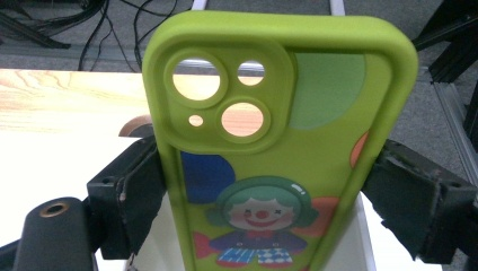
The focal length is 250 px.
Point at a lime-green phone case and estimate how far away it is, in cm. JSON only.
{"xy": [264, 181], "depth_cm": 8.6}
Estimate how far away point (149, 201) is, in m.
0.078
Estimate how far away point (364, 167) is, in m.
0.081
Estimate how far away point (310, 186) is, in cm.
8.7
